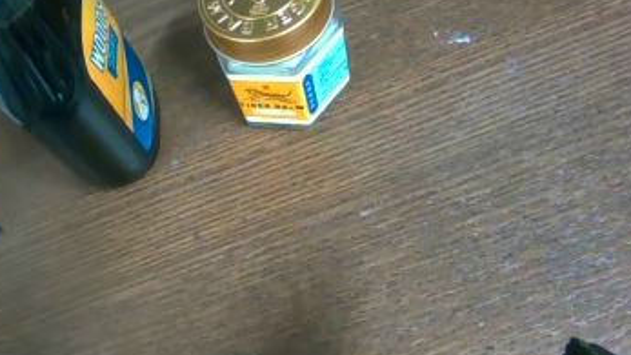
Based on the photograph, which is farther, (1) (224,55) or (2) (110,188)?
(2) (110,188)

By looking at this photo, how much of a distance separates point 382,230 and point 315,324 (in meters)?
0.04

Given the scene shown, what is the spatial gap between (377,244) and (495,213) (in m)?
0.04

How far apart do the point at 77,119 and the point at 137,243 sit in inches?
2.02

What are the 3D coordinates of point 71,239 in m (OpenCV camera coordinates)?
(-0.087, 0.022, 0.201)

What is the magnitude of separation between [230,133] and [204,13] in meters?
0.05

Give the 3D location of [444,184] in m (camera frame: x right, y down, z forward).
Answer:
(0.040, 0.002, 0.193)

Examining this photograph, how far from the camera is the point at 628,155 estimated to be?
0.623ft

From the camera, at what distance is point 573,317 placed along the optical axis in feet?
0.56

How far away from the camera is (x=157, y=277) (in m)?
0.19

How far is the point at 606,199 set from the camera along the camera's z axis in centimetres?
18.5

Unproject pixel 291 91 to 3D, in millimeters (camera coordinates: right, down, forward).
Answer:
(-8, -26, 183)

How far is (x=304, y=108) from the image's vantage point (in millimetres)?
192

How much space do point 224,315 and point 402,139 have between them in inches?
3.22

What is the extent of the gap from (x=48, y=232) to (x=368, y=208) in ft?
0.38

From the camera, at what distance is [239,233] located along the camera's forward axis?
19.4cm

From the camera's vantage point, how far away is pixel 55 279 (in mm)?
195

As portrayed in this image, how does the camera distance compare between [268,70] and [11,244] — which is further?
[11,244]

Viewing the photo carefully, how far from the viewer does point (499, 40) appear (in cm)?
21.3

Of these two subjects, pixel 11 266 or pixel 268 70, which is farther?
pixel 11 266

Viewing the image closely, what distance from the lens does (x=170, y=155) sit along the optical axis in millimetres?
211
